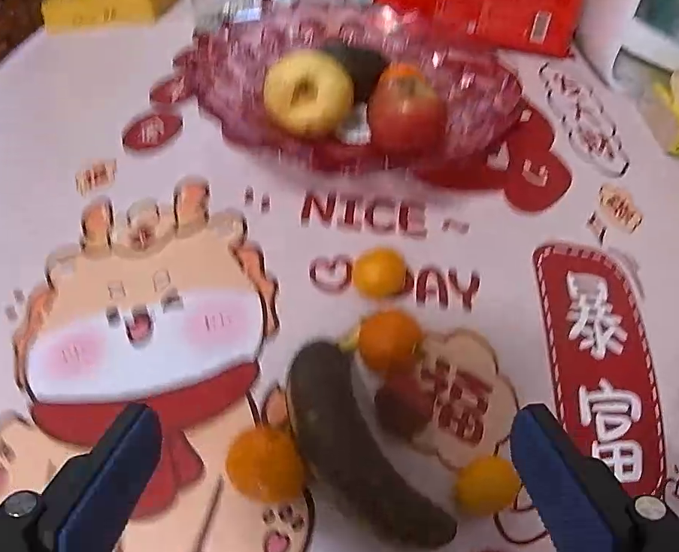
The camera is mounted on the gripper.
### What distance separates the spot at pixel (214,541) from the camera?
The depth is 8.0 inches.

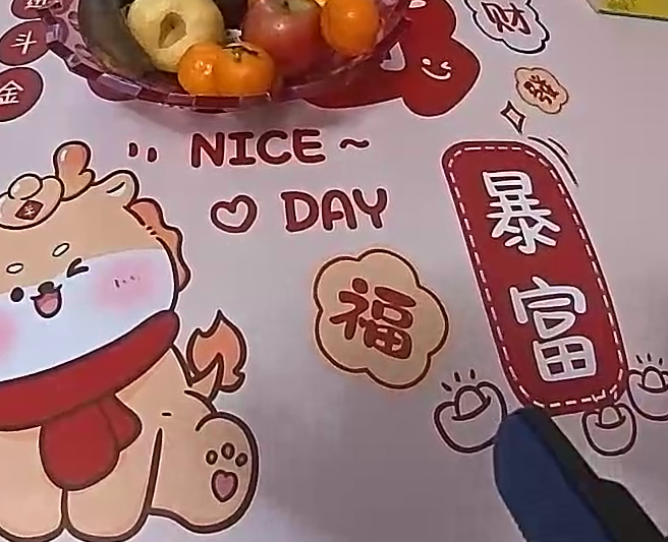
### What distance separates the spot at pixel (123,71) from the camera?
The depth is 15.4 inches.

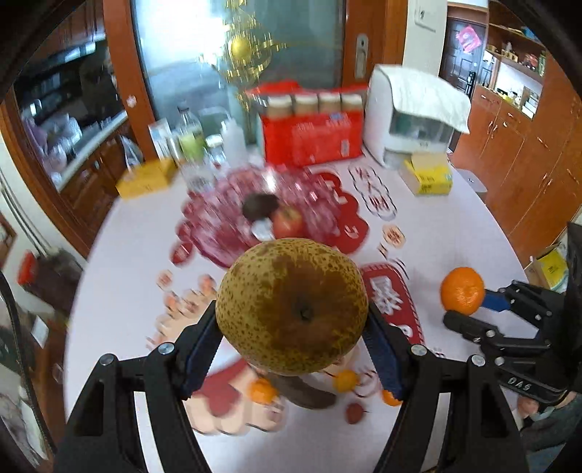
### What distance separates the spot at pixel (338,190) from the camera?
The depth is 20.3 inches.

